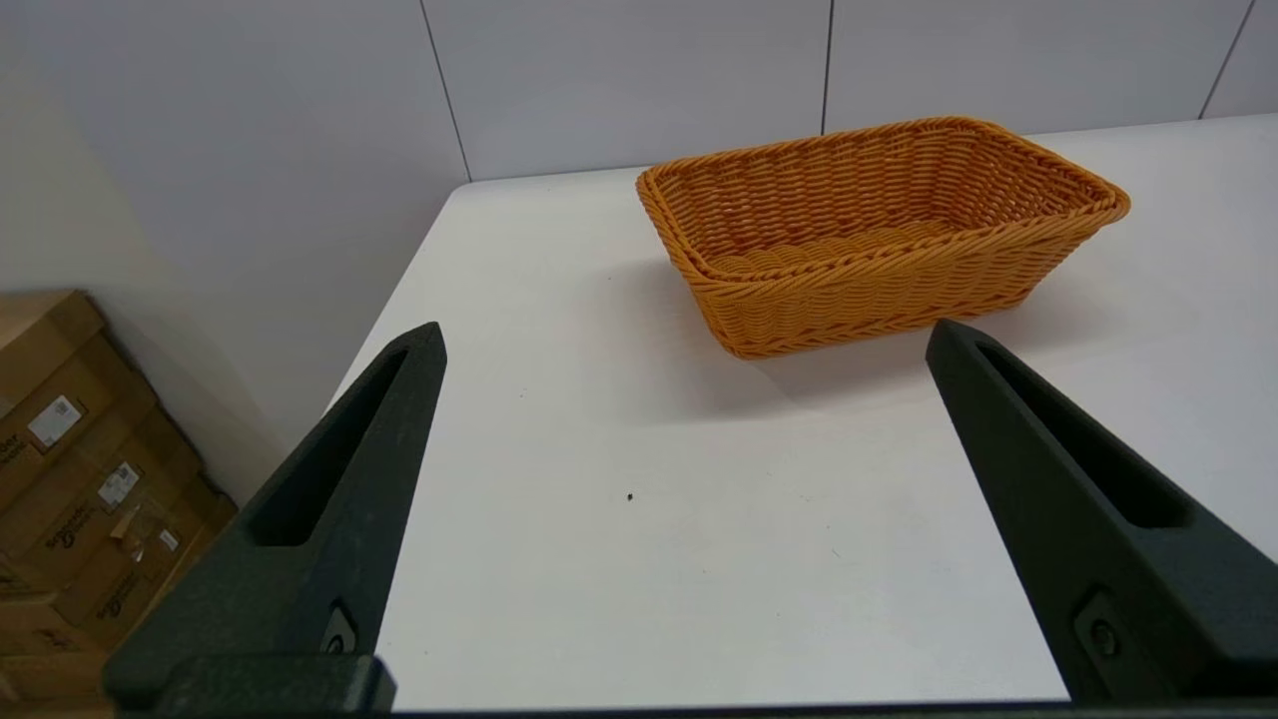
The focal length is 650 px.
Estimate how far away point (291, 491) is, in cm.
8.2
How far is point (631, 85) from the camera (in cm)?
64.7
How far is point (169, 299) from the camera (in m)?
0.802
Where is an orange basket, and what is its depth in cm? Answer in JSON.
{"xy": [850, 236], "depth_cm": 56.4}
